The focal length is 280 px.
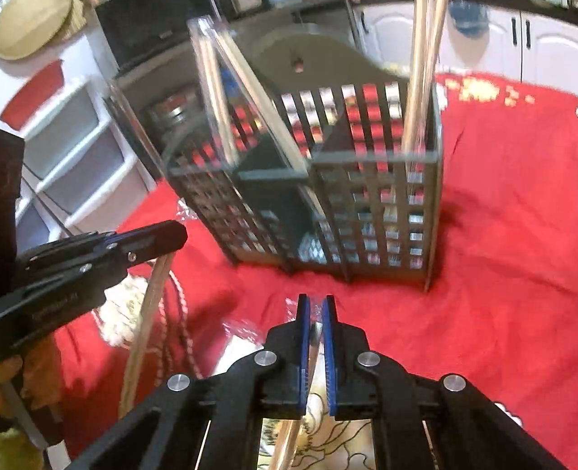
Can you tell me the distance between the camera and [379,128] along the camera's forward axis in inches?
6.82

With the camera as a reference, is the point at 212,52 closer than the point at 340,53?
No

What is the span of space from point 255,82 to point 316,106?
4.6 centimetres

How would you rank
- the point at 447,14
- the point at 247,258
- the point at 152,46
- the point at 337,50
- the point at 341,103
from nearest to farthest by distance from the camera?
the point at 337,50
the point at 341,103
the point at 247,258
the point at 152,46
the point at 447,14

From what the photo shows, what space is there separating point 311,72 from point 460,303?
182 millimetres

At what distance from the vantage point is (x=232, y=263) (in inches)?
9.84

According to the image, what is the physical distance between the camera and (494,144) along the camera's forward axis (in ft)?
0.75

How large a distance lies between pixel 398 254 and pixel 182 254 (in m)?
0.22

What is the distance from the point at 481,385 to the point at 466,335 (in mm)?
34

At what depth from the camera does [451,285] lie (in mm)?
162

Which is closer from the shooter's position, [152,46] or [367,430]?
[367,430]

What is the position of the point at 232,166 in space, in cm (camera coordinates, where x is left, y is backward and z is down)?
(3.3, -15.7, -4.0)

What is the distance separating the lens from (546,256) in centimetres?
13.3

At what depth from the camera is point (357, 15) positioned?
3.492ft

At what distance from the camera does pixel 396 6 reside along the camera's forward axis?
89.8cm

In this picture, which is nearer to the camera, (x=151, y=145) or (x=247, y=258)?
(x=247, y=258)

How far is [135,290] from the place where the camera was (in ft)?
0.91

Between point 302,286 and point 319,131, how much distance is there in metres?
0.12

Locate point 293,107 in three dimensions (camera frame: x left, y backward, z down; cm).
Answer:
(-0.2, -18.8, -9.3)

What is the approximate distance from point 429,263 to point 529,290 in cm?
7.6

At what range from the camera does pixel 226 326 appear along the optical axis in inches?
8.19

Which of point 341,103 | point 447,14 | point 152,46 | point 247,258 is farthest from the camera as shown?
point 447,14

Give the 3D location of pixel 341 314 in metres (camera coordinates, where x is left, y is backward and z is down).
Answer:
(-0.036, -0.182, 0.054)
